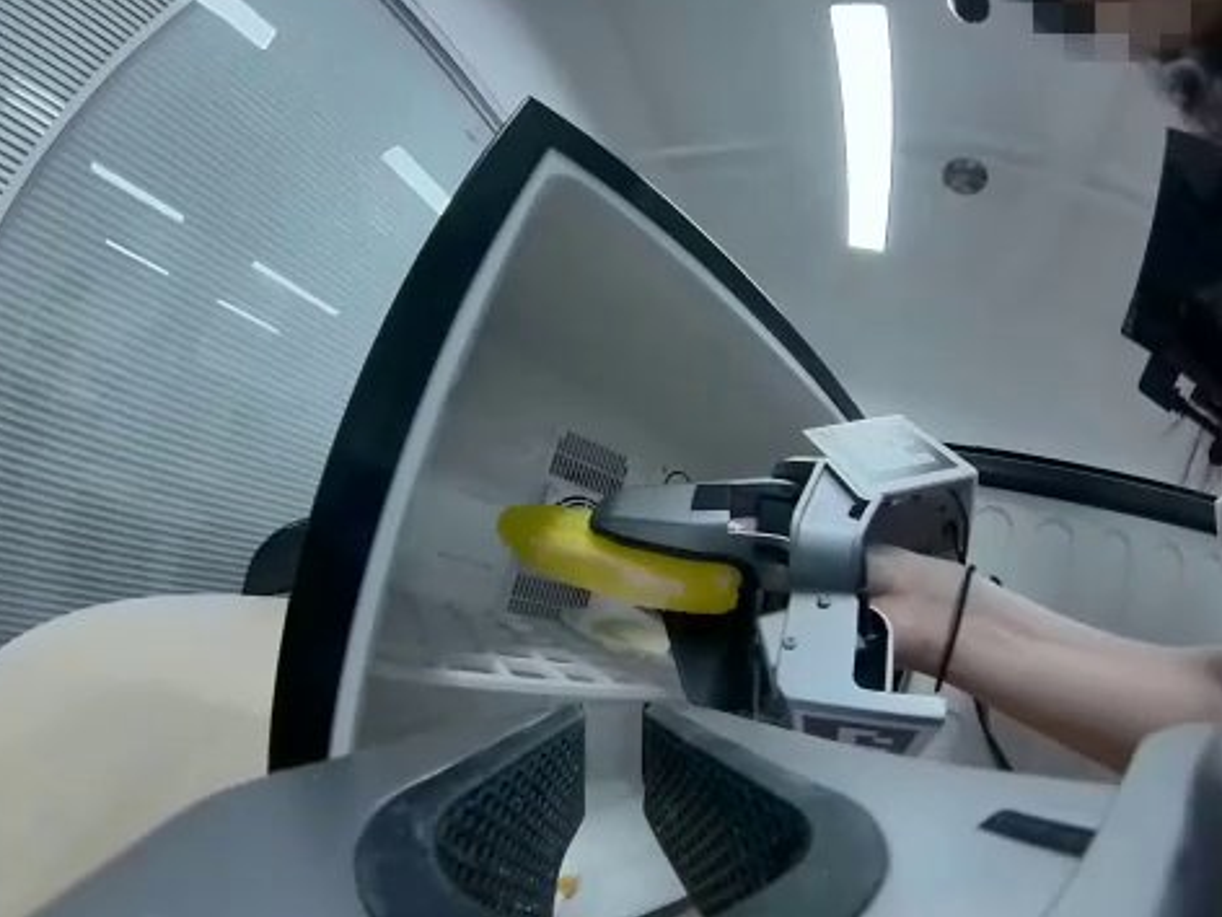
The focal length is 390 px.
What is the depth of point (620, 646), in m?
0.32
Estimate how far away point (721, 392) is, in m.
0.29
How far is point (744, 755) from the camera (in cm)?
7.3
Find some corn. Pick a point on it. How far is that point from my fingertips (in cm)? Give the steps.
Where the fingertips would meet: pixel (634, 685), depth ≈ 11.0 cm
Corn: pixel (617, 566), depth ≈ 19.4 cm
Ahead = object depth - fingertip depth = 19.4 - 11.0 = 8.4 cm
Right of the fingertips ≈ -0.3 cm
Down from the fingertips ≈ -2.3 cm
Straight-line distance = sqrt(ahead^2 + right^2 + down^2) = sqrt(8.4^2 + (-0.3)^2 + (-2.3)^2) = 8.7 cm
